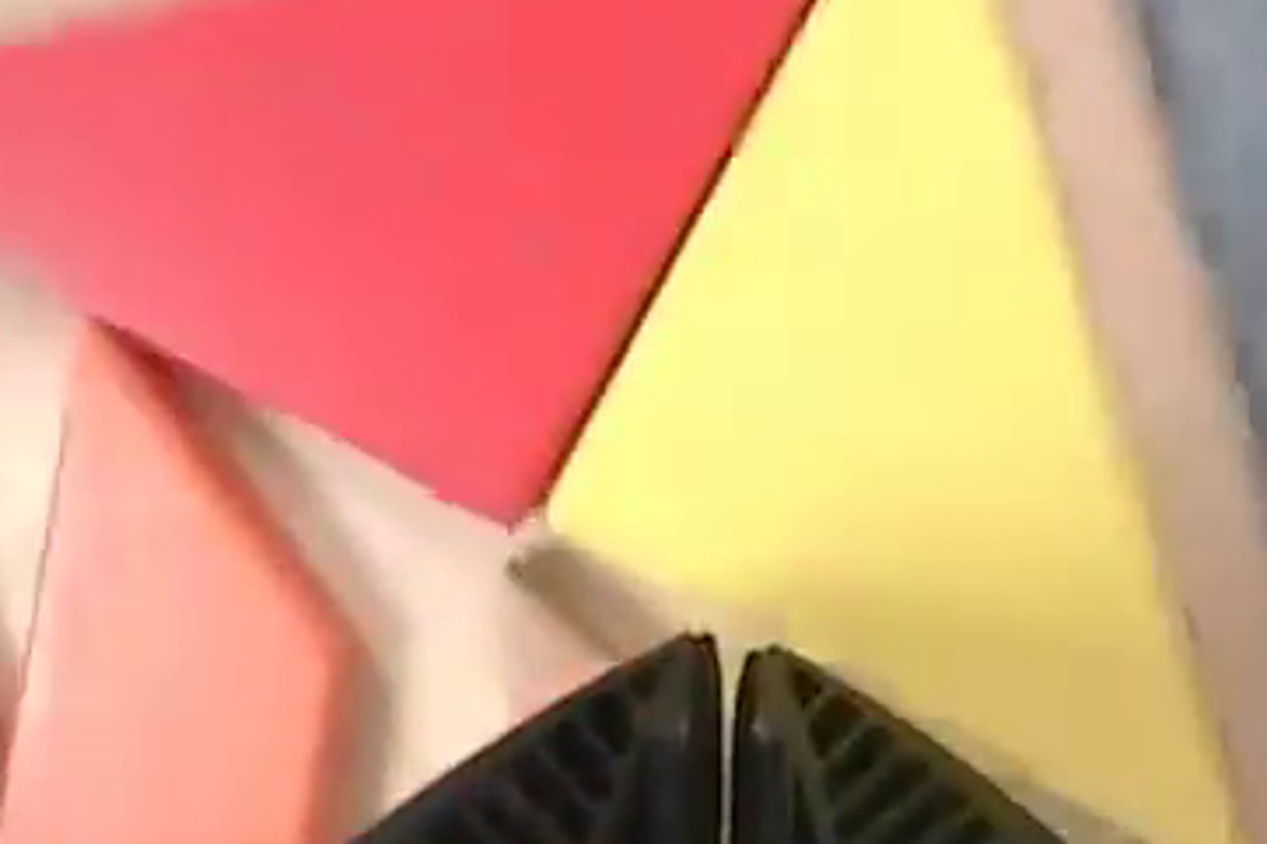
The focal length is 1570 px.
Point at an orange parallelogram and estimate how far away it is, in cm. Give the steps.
Position in the image: (176, 702)
Endpoints: (26, 673), (350, 729)
Size in the image = √((350 − 26)² + (729 − 673)²) = 329 px
Actual size ≈ 2.6 cm
Depth = focal length × actual size ÷ size in the image = 1570 × 2.6 ÷ 329 = 12.4 cm
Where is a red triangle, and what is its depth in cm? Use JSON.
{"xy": [334, 173], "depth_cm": 12.9}
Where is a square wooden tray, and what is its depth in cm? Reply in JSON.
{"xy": [1167, 299], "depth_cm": 13.7}
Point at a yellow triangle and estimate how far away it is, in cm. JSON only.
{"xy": [894, 443], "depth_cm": 13.5}
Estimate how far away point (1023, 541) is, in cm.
13.6
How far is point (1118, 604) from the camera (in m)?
0.137
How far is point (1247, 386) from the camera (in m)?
0.145
